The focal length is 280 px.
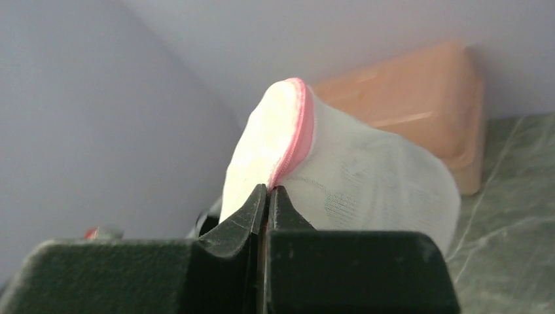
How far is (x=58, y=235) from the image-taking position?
679 millimetres

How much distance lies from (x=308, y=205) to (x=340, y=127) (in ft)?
0.164

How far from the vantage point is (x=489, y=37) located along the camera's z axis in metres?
0.465

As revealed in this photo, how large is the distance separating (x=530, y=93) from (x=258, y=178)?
0.592 metres

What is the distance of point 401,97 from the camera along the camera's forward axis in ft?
1.514

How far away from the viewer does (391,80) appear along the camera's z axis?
1.677 ft

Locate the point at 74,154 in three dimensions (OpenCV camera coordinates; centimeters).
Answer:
(-52.6, -0.3, 71.2)

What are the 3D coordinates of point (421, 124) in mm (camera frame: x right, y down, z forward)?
(205, -46, 416)

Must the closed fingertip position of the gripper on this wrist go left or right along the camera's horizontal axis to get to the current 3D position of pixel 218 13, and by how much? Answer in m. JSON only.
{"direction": "left", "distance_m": 0.148}

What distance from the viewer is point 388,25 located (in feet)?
1.720

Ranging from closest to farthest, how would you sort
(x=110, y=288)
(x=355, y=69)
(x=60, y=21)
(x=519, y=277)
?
1. (x=110, y=288)
2. (x=519, y=277)
3. (x=355, y=69)
4. (x=60, y=21)

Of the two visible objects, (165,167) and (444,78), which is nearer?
(444,78)

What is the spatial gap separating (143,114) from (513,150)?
0.897 m

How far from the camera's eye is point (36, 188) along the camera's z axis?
658 millimetres

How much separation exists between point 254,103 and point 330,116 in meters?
0.769

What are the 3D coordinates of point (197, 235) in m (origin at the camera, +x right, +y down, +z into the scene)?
(-0.233, 0.219, 0.781)

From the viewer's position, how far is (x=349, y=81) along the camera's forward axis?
23.64 inches

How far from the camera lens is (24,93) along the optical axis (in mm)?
654

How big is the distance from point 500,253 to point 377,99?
0.301 meters

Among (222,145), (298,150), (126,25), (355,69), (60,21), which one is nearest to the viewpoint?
(298,150)

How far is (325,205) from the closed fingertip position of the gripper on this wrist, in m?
0.030

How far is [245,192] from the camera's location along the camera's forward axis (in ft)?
0.518

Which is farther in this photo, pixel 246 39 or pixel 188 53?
pixel 188 53

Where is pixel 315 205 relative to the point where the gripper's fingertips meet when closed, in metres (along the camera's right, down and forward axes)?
(0.023, 0.008, 0.002)

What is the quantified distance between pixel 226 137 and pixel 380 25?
65.2 cm

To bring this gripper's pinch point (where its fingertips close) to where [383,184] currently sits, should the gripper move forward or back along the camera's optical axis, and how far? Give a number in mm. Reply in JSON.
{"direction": "forward", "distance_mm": 22}

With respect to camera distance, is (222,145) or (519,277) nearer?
(519,277)
